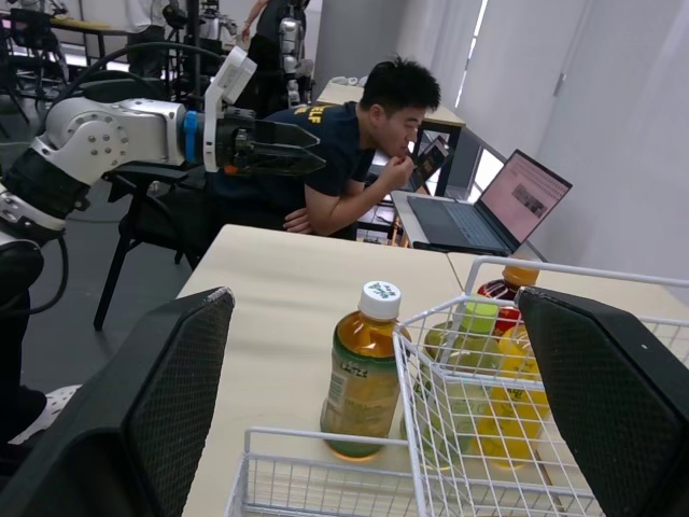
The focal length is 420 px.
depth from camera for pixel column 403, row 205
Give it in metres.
Depth: 1.286 metres.
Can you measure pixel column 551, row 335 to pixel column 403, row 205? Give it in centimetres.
I get 121.7 centimetres.
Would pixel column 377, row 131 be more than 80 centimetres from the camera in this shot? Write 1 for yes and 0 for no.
1
